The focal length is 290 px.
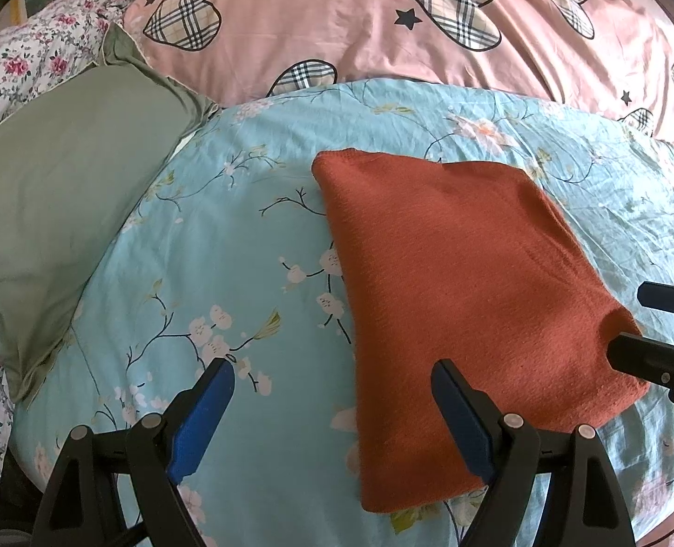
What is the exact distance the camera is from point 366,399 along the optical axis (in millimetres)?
166

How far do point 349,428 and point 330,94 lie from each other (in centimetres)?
52.9

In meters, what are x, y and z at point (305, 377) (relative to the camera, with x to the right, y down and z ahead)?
(-0.024, 0.078, 0.206)

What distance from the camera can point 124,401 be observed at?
19.6 cm

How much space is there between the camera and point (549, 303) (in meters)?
0.183

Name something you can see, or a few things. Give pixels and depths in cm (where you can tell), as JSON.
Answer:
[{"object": "green pillow", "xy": [58, 176]}, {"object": "blue floral sheet", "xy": [226, 250], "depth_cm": 29.9}, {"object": "rust-red garment", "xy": [459, 296], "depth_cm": 19.3}]

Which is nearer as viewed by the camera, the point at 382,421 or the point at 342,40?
the point at 382,421

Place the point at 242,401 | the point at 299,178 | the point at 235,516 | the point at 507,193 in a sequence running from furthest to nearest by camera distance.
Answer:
1. the point at 299,178
2. the point at 507,193
3. the point at 242,401
4. the point at 235,516

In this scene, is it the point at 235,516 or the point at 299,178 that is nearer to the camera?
the point at 235,516

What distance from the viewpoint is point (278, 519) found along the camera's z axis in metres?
0.136

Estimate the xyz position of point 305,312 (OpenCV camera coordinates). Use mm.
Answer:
(-27, 33, 243)

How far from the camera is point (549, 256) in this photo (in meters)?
0.208

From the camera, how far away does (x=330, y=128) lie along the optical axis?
0.408 meters

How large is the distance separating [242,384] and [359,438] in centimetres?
10.1

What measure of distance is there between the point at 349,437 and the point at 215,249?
23.8 cm

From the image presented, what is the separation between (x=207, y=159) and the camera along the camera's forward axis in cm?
41.7

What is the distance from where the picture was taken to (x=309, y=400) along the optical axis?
194mm

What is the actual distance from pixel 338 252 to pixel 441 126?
0.311 metres
